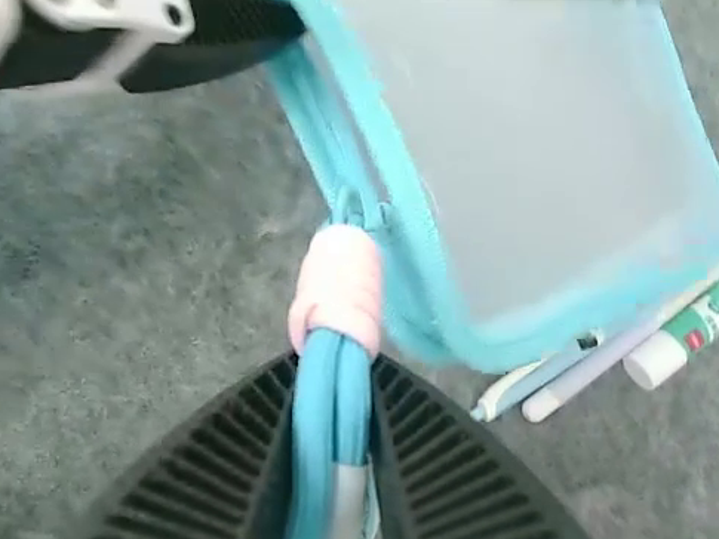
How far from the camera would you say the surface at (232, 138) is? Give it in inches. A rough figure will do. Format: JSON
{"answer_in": 12}
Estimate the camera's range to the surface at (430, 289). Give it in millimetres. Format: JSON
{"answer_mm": 193}
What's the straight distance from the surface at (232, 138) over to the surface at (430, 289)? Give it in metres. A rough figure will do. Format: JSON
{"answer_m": 0.14}
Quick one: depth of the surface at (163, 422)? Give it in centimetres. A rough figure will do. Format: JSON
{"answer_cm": 28}
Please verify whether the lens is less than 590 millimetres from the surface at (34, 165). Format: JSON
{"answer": true}
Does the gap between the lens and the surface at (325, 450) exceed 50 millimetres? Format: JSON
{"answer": true}
